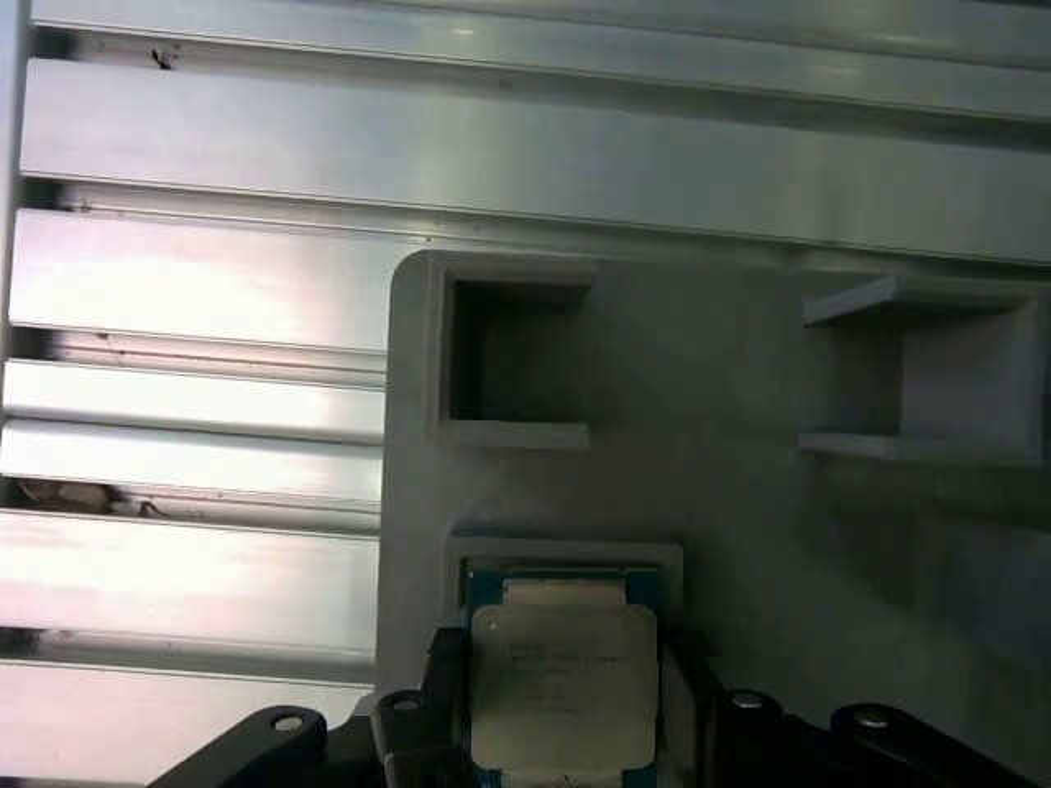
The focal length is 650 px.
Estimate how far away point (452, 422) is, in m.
0.129
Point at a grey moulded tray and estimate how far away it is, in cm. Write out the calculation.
Pixel: (964, 340)
Endpoints: (919, 460), (928, 279)
Size in the image = √((928 − 919)² + (460 − 279)²) = 181 px
Real size ≈ 3.7 cm
Distance from the camera = focal length × real size / size in the image = 650 × 3.7 / 181 = 13.3 cm
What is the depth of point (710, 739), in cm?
11.0
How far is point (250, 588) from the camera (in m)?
0.171
